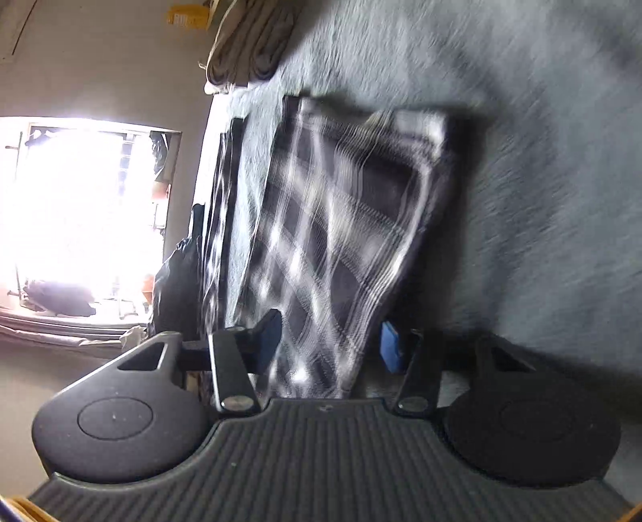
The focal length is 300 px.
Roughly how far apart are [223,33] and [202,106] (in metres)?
1.52

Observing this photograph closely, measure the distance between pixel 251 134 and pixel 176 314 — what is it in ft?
1.85

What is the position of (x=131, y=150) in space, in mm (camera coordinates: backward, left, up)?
(-1982, 1593, 853)

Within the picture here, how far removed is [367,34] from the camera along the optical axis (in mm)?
175

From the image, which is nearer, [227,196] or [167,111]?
[227,196]

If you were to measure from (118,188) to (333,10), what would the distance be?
254.4 cm

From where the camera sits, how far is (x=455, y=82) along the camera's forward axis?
113mm

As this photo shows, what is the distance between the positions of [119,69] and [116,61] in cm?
6.2

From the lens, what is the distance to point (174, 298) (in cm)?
74.5

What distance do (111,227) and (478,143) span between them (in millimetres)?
2765

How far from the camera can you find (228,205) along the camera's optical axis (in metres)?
0.45

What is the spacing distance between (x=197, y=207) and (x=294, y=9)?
62.3cm

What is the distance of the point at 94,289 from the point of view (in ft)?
6.77

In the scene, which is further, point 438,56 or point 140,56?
point 140,56

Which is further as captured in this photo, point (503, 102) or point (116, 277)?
point (116, 277)

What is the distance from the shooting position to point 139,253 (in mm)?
2265

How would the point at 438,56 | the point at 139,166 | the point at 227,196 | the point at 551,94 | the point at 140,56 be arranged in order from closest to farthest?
the point at 551,94
the point at 438,56
the point at 227,196
the point at 140,56
the point at 139,166

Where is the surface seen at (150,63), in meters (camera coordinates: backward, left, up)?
(-1.300, 1.051, 1.145)

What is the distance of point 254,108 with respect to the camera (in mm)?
409

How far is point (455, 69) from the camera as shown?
0.11m

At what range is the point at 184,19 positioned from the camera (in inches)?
43.74

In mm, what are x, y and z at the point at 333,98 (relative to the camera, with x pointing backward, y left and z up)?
(-211, -7, 121)

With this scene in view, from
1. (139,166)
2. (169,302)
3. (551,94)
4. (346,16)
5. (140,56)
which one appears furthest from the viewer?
(139,166)
